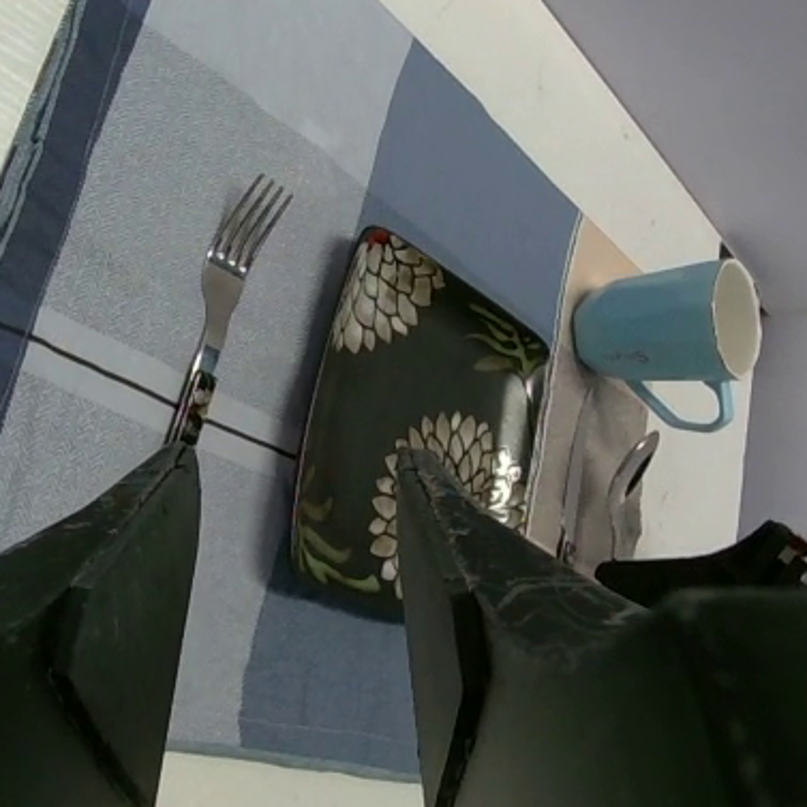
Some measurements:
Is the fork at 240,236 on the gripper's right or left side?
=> left
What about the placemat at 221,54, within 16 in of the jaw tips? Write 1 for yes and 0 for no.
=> 1
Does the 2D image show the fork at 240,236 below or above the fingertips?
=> above
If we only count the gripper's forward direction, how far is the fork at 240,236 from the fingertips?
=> 23.1 cm
